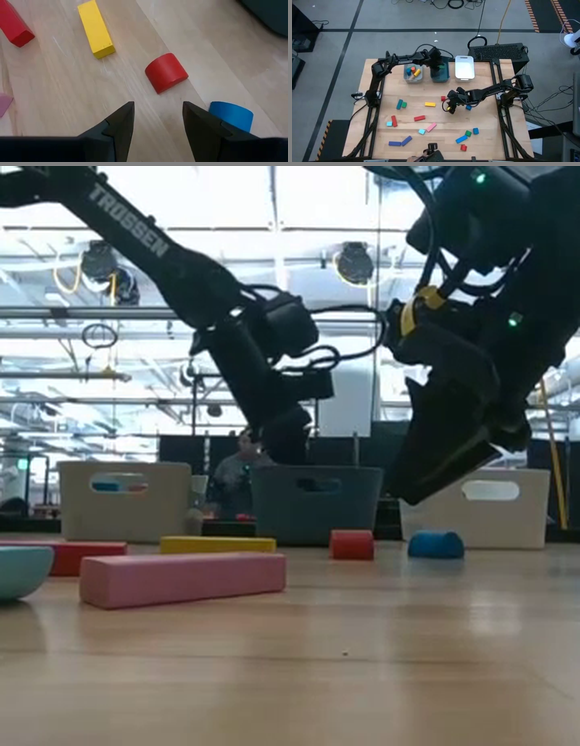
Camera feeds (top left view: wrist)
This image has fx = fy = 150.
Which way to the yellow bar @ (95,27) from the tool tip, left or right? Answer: left
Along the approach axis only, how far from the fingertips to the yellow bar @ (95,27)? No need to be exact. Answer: 9 cm
